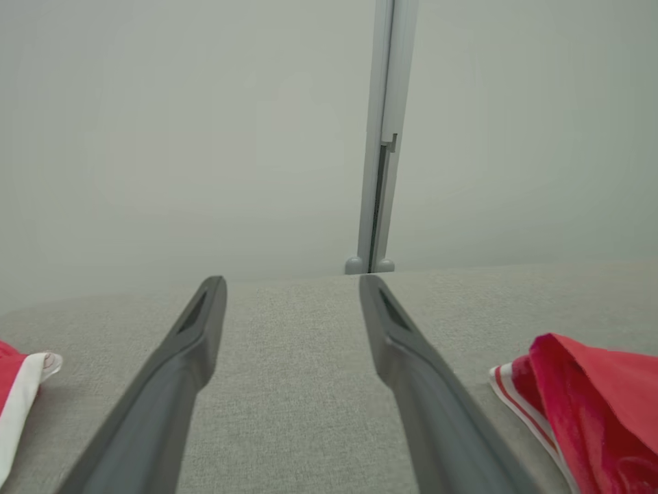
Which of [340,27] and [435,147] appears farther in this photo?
[435,147]

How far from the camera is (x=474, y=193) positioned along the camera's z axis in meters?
0.737

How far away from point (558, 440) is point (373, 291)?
195mm

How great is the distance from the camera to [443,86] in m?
0.637

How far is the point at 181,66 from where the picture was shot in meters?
0.557

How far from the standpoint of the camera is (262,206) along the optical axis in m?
0.682

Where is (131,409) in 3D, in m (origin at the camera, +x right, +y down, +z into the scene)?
(-0.037, 0.030, 0.058)

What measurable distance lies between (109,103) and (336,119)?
1.327 ft

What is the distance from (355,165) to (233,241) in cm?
29.6

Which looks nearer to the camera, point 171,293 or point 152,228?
point 171,293

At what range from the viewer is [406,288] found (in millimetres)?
407

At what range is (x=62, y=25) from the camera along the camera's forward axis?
1.634 ft

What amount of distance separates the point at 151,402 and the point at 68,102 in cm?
69.5

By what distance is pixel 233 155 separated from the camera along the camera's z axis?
63.1 centimetres

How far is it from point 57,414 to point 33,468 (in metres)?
0.044

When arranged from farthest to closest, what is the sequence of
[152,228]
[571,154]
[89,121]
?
[571,154]
[152,228]
[89,121]

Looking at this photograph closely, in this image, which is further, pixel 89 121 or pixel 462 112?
pixel 462 112

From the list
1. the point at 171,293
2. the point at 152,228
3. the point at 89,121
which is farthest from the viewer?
the point at 152,228

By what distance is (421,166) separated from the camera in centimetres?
69.4

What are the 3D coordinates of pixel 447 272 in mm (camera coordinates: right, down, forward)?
(159, 34, 465)

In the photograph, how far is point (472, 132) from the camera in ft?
2.233

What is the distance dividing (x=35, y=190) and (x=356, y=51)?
646 mm

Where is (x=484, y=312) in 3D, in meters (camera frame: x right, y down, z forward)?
(0.160, 0.068, 0.356)
